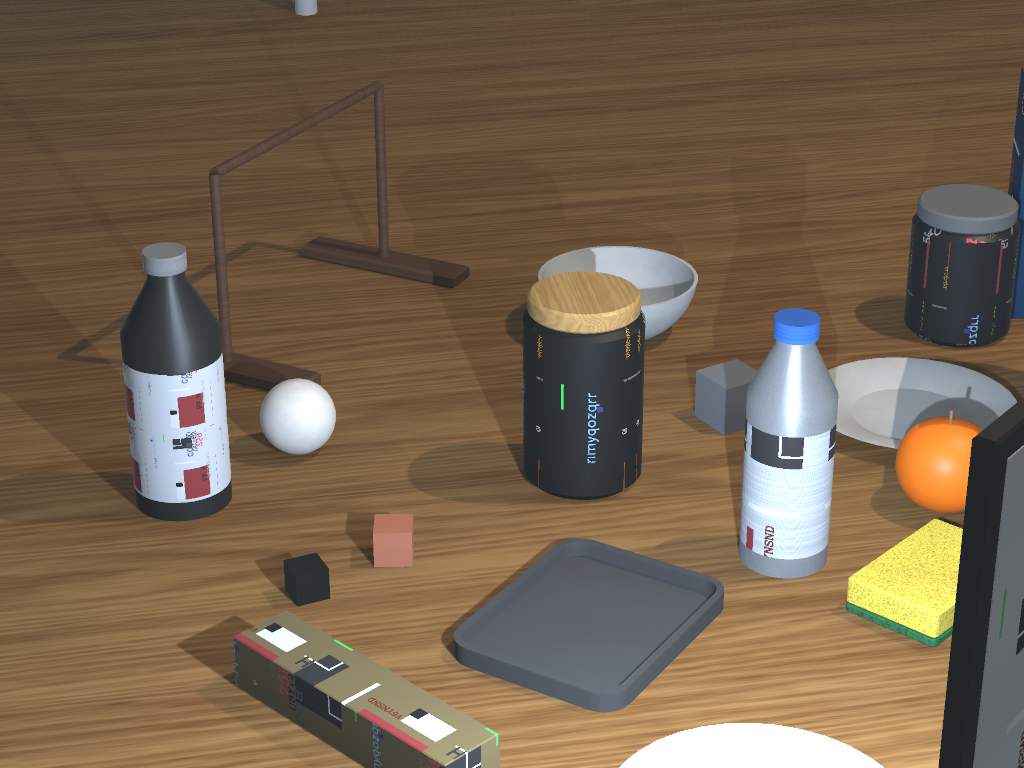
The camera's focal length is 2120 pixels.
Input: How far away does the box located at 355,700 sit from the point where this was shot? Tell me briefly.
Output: 1.24 m or so.
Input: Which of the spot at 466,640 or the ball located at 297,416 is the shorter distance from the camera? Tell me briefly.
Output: The spot at 466,640 is closer to the camera.
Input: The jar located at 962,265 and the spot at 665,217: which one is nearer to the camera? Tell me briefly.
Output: The jar located at 962,265 is nearer the lens.
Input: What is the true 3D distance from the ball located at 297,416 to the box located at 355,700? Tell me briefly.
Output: 0.37 m or so.
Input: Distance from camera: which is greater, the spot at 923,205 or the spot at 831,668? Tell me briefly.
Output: the spot at 923,205
